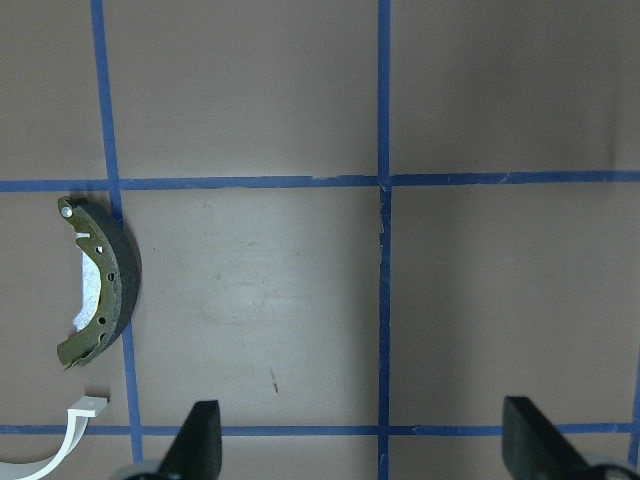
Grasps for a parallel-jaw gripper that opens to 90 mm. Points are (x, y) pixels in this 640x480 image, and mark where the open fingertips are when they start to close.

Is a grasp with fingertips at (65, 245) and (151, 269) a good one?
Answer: Yes

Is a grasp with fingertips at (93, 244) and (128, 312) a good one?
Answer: No

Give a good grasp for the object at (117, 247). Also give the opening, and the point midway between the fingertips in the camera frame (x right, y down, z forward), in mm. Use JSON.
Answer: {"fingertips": [[72, 280], [148, 283]], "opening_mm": 70, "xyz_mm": [-192, 36, 420]}

